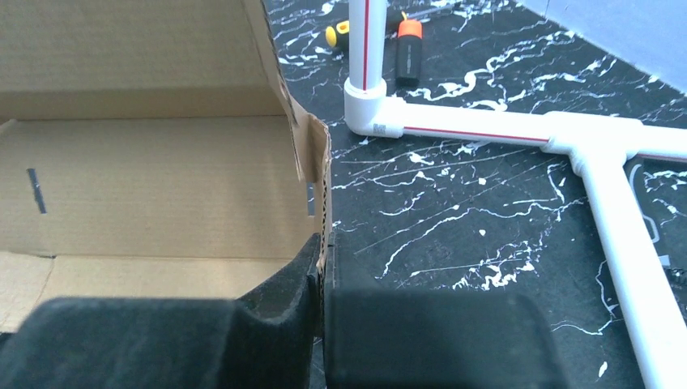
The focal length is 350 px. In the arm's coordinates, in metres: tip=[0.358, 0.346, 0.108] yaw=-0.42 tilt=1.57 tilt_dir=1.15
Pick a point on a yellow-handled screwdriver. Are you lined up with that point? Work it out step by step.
Yellow-handled screwdriver: at (337, 32)
Going straight down, the gripper lands at: (330, 317)
Error right in the image ≈ 0.005 m
Error up in the image ≈ 0.295 m
Image right, in the arm's axes = (cos(yaw), sin(yaw)) = (cos(-0.42), sin(-0.42)) = (0.913, -0.408)
Image up, in the arm's axes = (-sin(yaw), cos(yaw)) = (0.408, 0.913)
Move = error right × image right + error up × image up = 0.005 × (0.913, -0.408) + 0.295 × (0.408, 0.913) = (0.125, 0.267) m
Goal = tip + move = (0.358, 0.346) + (0.125, 0.267) = (0.483, 0.613) m
Distance to move = √(0.125² + 0.267²) = 0.295 m
Lined up (within 0.02 m)? 0.295 ≥ 0.02, so no
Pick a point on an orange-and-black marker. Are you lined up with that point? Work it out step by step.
Orange-and-black marker: at (408, 52)
Going straight down, the gripper lands at: (330, 317)
Error right in the image ≈ 0.080 m
Error up in the image ≈ 0.271 m
Image right, in the arm's axes = (cos(yaw), sin(yaw)) = (cos(-0.42), sin(-0.42)) = (0.913, -0.408)
Image up, in the arm's axes = (-sin(yaw), cos(yaw)) = (0.408, 0.913)
Move = error right × image right + error up × image up = 0.080 × (0.913, -0.408) + 0.271 × (0.408, 0.913) = (0.184, 0.215) m
Goal = tip + move = (0.358, 0.346) + (0.184, 0.215) = (0.542, 0.561) m
Distance to move = √(0.184² + 0.215²) = 0.283 m
Lined up (within 0.02 m)? 0.283 ≥ 0.02, so no
